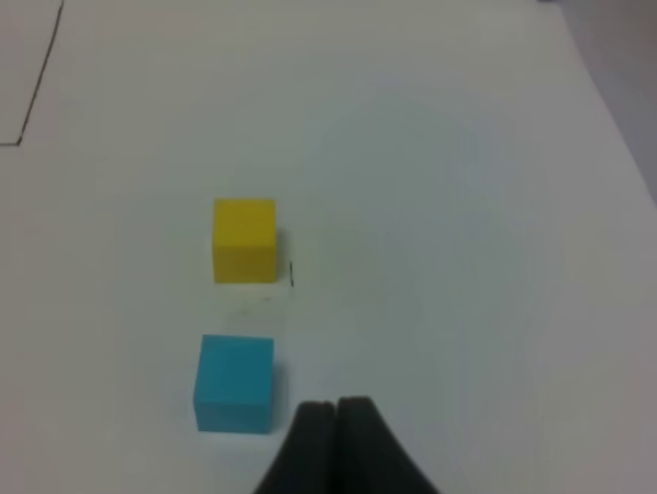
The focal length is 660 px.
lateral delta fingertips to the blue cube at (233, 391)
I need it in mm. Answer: 41 mm to the left
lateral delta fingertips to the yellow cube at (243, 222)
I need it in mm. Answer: 41 mm to the left
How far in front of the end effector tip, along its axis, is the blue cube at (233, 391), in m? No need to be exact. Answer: 0.20 m
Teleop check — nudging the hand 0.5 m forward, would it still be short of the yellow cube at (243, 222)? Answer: No
